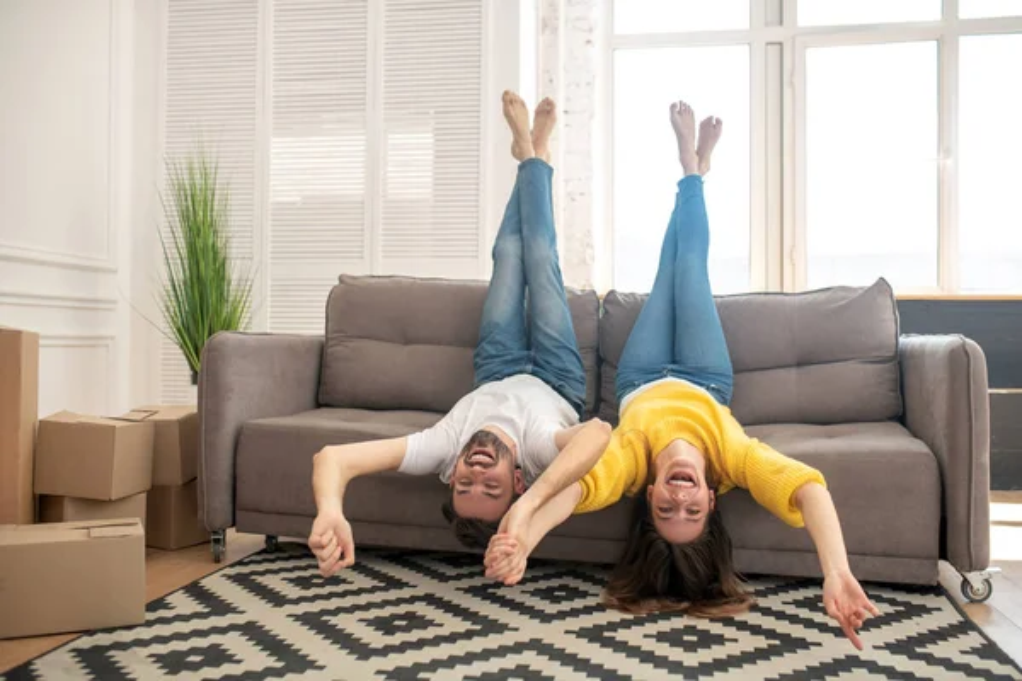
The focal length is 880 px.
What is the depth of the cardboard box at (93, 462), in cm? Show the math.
Edges: (34, 456), (153, 456)
True size ≈ 31.9 cm
Size in pixels = 153 - 34 = 119 px
Depth = focal length × true size / size in pixels = 880 × 31.9 / 119 = 235.9 cm
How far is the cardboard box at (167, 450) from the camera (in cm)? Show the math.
Edges: (163, 405), (163, 486)
True size ≈ 24.3 cm
Size in pixels = 486 - 405 = 81 px
Depth = focal length × true size / size in pixels = 880 × 24.3 / 81 = 264.0 cm
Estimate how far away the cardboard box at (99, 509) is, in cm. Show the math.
Edges: (38, 507), (146, 507)
True size ≈ 29.4 cm
Size in pixels = 146 - 38 = 108 px
Depth = focal length × true size / size in pixels = 880 × 29.4 / 108 = 239.6 cm
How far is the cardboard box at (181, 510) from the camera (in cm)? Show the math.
Edges: (177, 485), (177, 549)
True size ≈ 19.6 cm
Size in pixels = 549 - 485 = 64 px
Depth = focal length × true size / size in pixels = 880 × 19.6 / 64 = 269.5 cm
